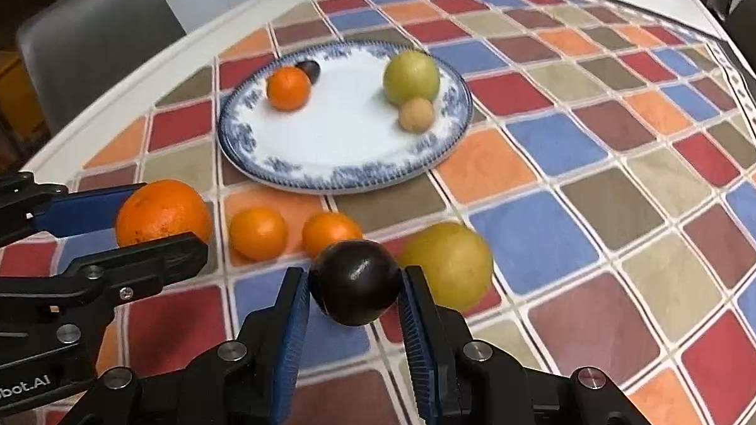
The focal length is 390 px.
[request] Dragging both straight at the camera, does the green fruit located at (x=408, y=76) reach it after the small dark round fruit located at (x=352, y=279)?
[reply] yes
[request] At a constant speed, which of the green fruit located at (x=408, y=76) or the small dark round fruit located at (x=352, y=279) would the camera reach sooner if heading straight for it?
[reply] the small dark round fruit
